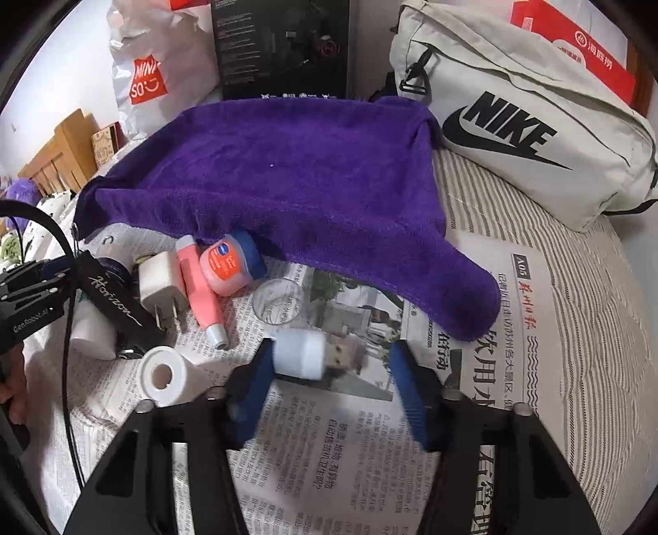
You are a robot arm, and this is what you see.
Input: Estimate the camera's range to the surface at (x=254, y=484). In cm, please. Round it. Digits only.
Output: 8
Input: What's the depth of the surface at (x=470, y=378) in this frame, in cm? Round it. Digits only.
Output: 11
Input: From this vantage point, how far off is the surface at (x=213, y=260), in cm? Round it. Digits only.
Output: 13
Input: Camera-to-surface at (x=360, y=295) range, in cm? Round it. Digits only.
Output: 14
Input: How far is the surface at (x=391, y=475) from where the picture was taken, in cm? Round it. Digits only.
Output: 9
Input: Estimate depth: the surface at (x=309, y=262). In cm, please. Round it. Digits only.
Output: 15
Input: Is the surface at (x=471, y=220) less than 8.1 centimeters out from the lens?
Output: no
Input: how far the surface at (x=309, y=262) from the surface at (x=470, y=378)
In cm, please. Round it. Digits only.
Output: 11
